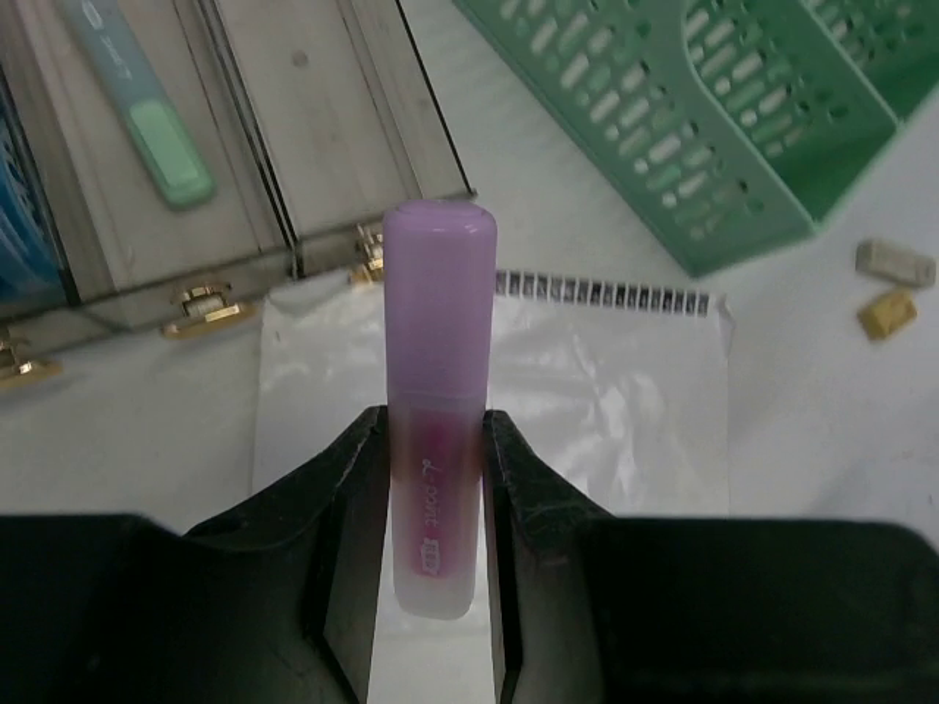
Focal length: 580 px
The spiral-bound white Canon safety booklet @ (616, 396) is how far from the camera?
About 31.2 centimeters.
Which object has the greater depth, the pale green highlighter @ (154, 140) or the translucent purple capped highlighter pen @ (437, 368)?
The pale green highlighter.
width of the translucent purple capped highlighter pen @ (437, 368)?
About 2.2 centimeters.
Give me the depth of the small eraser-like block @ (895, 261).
About 37.6 centimeters.
